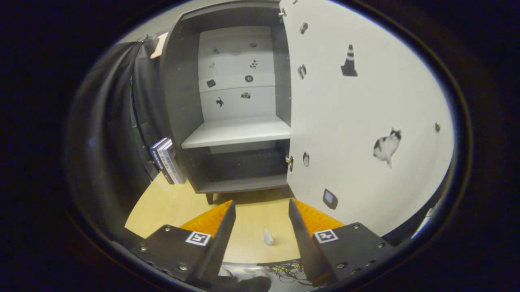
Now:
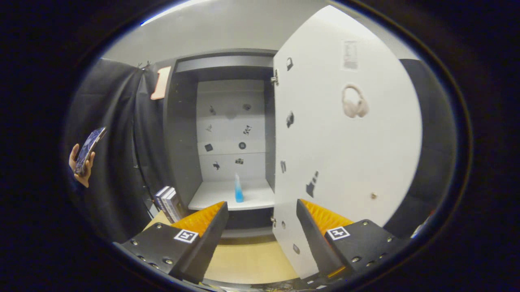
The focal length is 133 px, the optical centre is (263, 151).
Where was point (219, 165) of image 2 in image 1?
[223, 101]
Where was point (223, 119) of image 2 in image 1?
[227, 56]
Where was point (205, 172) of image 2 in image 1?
[207, 110]
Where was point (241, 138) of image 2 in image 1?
[248, 72]
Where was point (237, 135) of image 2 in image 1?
[242, 69]
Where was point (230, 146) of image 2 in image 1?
[236, 80]
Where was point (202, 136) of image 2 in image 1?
[204, 74]
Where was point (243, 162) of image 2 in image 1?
[250, 96]
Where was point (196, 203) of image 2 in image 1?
[192, 140]
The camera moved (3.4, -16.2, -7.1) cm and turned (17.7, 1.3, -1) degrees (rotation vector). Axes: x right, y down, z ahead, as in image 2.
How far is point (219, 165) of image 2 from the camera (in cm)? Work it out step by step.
In image 1: (223, 101)
Lens distortion: too large to triangulate
Depth by eye ≈ 67.6 cm
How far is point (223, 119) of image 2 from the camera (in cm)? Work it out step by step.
In image 1: (227, 56)
Lens distortion: too large to triangulate
Depth by eye ≈ 64.4 cm
